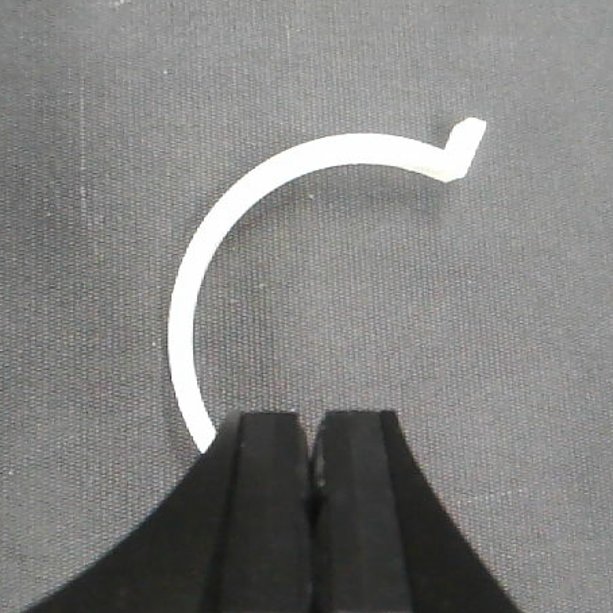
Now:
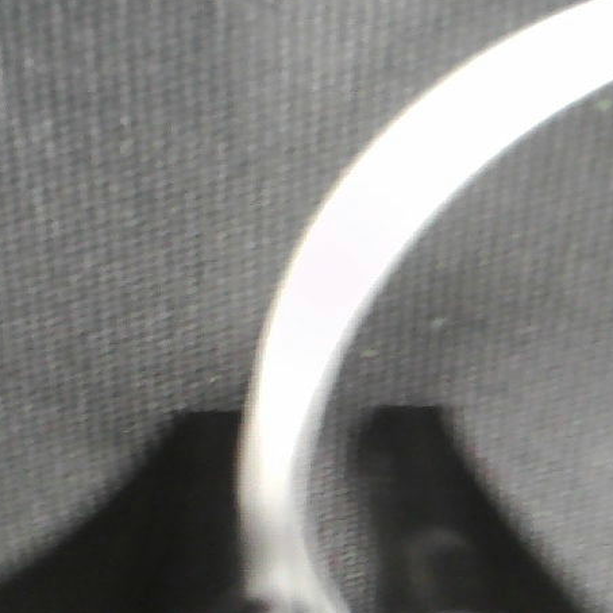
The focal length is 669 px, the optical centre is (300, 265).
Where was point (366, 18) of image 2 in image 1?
[225, 164]
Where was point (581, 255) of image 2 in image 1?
[314, 244]
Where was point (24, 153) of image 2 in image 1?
[101, 215]
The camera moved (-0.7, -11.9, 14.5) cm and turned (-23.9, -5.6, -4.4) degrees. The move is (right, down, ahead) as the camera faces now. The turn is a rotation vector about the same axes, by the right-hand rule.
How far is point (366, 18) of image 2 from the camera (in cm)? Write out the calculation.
Match in image 1: (225, 164)
Lens distortion: small
With the camera's turn undone = (225, 164) rotated by (23.9, 5.6, 4.4) degrees = (306, -163)
Disparity in y = -163 - 18 = -181 px
Pixels from centre = -163 - 265 = -428 px
Depth = (focal length × move down - pixels from centre × move ahead) / disparity = (669 × (-11.9) - (-428) × 14.5) / (-181) = (-7961.1 - (-6206)) / (-181) = -1755.1 / (-181) = 9.7 cm
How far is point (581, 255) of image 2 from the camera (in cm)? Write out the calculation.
Match in image 1: (314, 244)
Lens distortion: small
With the camera's turn undone = (314, 244) rotated by (23.9, 5.6, 4.4) degrees = (399, -54)
Disparity in y = -54 - 255 = -309 px
Pixels from centre = -54 - 265 = -319 px
Depth = (focal length × move down - pixels from centre × move ahead) / disparity = (669 × (-11.9) - (-319) × 14.5) / (-309) = (-7961.1 - (-4625.5)) / (-309) = -3335.6 / (-309) = 10.8 cm
